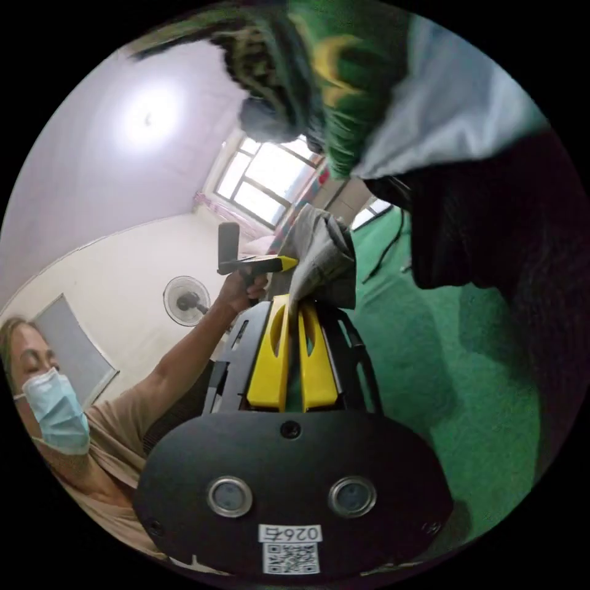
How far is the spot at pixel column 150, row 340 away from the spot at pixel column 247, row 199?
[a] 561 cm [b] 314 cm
b
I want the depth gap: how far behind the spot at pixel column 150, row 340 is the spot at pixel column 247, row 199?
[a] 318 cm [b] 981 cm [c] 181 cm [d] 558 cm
c
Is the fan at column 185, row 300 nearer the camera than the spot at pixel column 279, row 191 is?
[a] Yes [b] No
a
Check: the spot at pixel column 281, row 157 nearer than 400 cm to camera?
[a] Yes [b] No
a
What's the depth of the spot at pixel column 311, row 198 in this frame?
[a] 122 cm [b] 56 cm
a
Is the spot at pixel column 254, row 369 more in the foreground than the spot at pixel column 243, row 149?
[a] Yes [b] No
a
